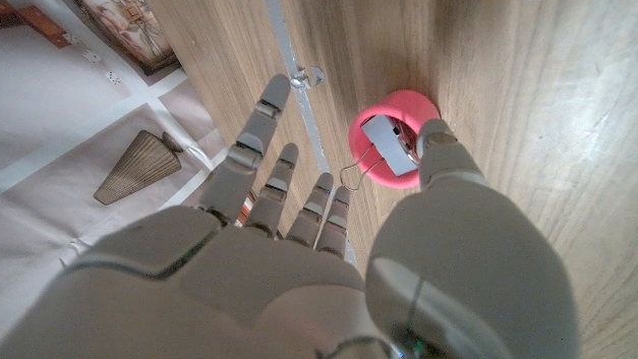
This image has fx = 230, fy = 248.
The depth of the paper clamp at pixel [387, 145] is 174 mm.
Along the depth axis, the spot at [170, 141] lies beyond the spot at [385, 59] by 222 mm.
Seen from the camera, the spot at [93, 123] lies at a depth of 330 mm.
